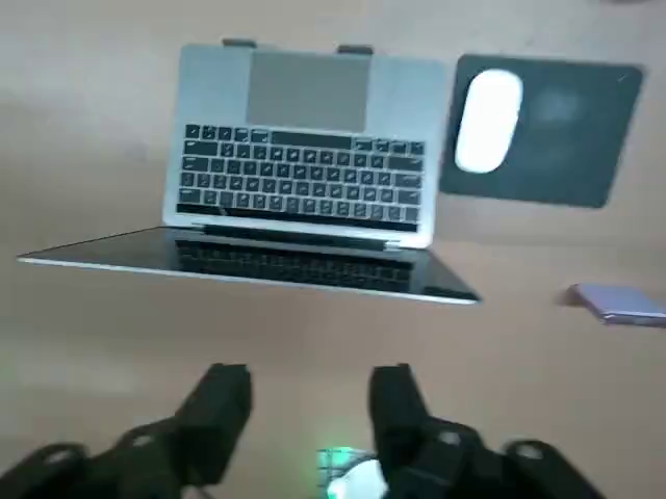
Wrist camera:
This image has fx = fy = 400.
I'm about to grab the white mouse at column 493, row 101. How wide is it? Report lengths in metres. Return JSON. -> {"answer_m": 0.061}
What length does the white mouse at column 493, row 101 have? Report lengths in metres. Return JSON. -> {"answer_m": 0.115}
How far is the laptop from me, looking through this camera? Report lengths in metres. Return JSON. -> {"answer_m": 0.454}
Estimate the distance from the camera to the purple phone. Report lengths in metres. Return JSON. -> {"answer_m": 0.471}
